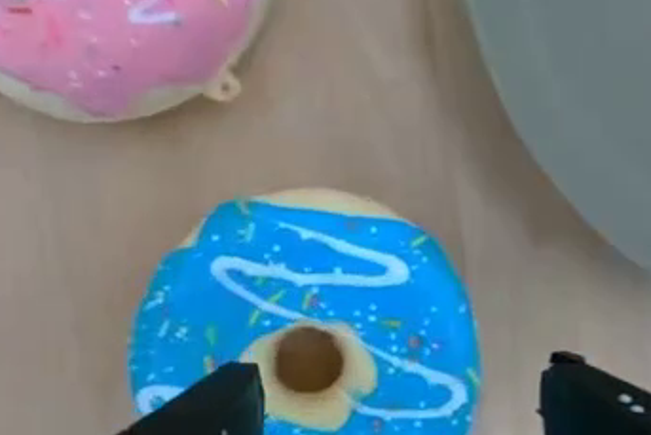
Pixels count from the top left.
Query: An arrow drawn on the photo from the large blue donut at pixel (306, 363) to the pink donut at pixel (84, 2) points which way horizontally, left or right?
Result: left
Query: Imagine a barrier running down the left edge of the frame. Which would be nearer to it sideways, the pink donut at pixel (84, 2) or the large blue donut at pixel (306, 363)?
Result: the pink donut
